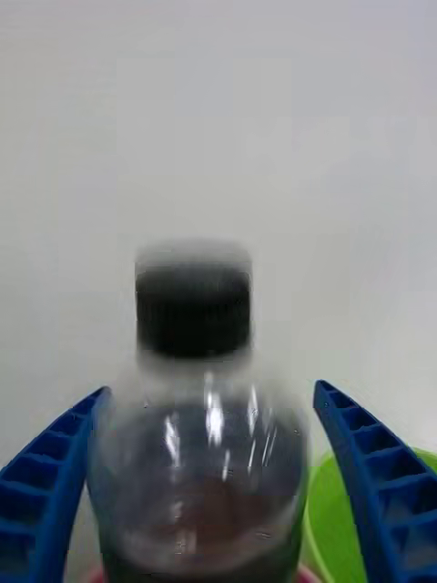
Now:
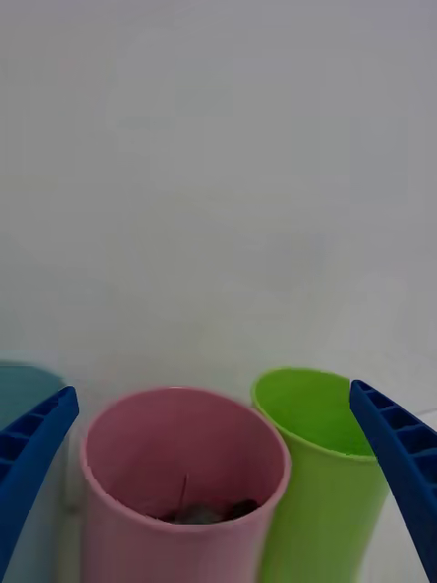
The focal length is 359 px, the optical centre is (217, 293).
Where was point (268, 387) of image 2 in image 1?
[319, 489]
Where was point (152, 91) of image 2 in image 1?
[84, 23]
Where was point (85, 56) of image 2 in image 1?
out of view
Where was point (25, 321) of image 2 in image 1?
out of view
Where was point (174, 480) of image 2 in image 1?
out of view
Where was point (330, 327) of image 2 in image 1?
[388, 354]
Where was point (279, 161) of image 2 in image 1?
[313, 129]
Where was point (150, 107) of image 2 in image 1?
[85, 56]
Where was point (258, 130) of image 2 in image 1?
[277, 81]
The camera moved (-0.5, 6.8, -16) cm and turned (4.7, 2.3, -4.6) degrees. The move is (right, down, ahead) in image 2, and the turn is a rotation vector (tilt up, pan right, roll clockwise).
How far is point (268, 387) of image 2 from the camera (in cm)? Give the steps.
Match in image 1: (319, 489)
Lens distortion: small
Without the rotation = (319, 489) rotated by (-4.7, -2.3, 4.6) degrees = (291, 534)
Shift in y = 534 - 387 = 147 px
Pixels from centre = 534 - 293 = 241 px
Depth = (focal length · move down - pixels from centre · move ahead) / shift = (359 · 6.8 - 241 · (-16)) / 147 = (2441.2 - (-3856)) / 147 = 6297.2 / 147 = 42.8 cm
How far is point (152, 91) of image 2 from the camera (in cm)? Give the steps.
Match in image 1: (84, 23)
Lens distortion: small
Without the rotation = (84, 23) rotated by (-4.7, -2.3, 4.6) degrees = (96, 53)
Shift in x = 96 - 152 = -56 px
Pixels from centre = 96 - 217 = -121 px
Depth = (focal length · move right - pixels from centre · move ahead) / shift = (359 · (-0.5) - (-121) · (-16)) / (-56) = (-179.5 - 1936) / (-56) = -2115.5 / (-56) = 37.8 cm
